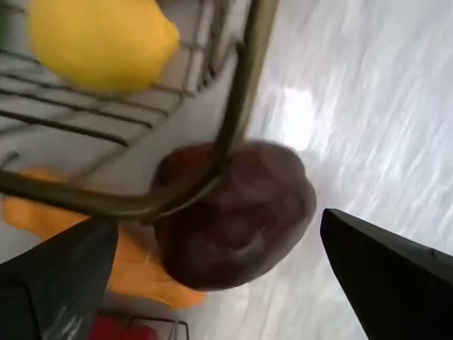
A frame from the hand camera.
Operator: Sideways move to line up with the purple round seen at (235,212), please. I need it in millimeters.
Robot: Right 7 mm.
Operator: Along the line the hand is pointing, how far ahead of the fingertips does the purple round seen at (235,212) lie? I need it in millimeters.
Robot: 10 mm.
